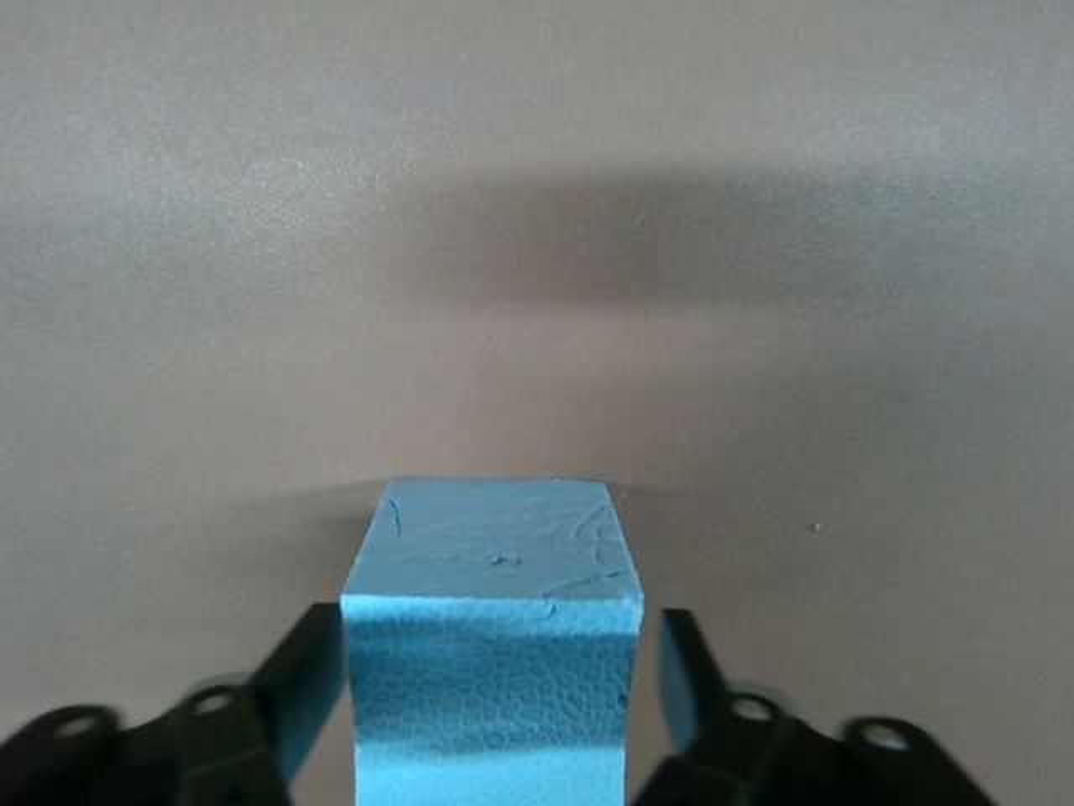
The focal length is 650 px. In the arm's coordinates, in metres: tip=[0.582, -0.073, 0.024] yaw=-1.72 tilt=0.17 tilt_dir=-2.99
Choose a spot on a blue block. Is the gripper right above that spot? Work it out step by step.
Blue block: at (494, 647)
Where the gripper would land: (501, 656)
Gap right in the picture ~ 0.000 m
Gap up in the picture ~ 0.026 m
Picture right, in the arm's axes = (cos(yaw), sin(yaw)) = (cos(-1.72), sin(-1.72)) = (-0.149, -0.989)
Picture up, in the arm's axes = (-sin(yaw), cos(yaw)) = (0.989, -0.149)
Move = gap right * picture right + gap up * picture up = 0.000 * (-0.149, -0.989) + 0.026 * (0.989, -0.149) = (0.026, -0.004) m
Target = tip + move = (0.582, -0.073) + (0.026, -0.004) = (0.608, -0.077) m
Length of the move = sqrt(0.026**2 + (-0.004)**2) = 0.026 m
Lined up (within 0.02 m)? 0.026 >= 0.02, so no
